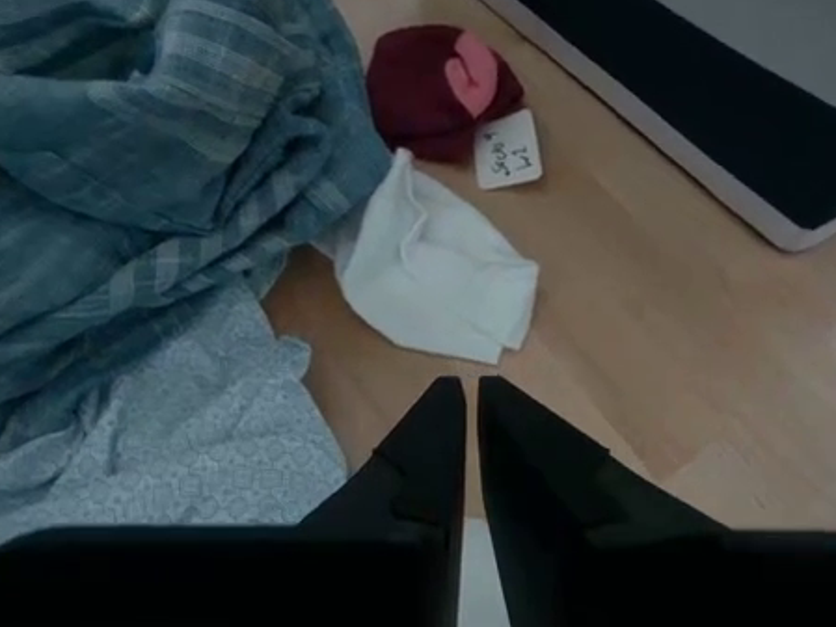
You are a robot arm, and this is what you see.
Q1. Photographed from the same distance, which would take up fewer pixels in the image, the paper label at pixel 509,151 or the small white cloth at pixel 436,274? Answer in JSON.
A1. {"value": "the paper label"}

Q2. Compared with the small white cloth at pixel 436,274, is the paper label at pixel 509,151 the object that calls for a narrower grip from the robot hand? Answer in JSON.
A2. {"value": "yes"}

